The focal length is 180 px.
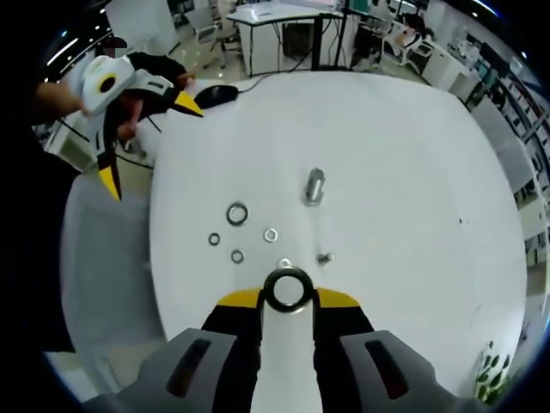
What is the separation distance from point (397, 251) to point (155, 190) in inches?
16.67

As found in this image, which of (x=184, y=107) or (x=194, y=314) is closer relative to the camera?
(x=184, y=107)

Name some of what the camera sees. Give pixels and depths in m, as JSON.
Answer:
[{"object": "white table", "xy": [412, 172], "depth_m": 0.277}]

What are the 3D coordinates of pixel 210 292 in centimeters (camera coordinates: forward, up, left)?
(22.2, -11.3, 9.9)

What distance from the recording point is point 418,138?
0.31 meters

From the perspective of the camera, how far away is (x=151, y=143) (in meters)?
0.65

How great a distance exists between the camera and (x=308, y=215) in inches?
10.04

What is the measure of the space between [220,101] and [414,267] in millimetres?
487

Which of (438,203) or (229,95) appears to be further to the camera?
(229,95)

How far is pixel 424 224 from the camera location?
0.24m

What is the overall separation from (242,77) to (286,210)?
198.1 cm

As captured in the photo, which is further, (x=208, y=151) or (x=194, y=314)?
(x=208, y=151)

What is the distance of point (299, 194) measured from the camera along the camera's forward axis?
0.27m

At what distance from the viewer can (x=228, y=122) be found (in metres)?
0.32

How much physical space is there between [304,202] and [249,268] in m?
0.12

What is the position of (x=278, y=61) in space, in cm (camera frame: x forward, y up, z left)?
(135.0, 145.6, 3.1)

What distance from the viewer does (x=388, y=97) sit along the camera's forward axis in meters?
0.35

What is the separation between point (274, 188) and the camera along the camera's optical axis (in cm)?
27.0
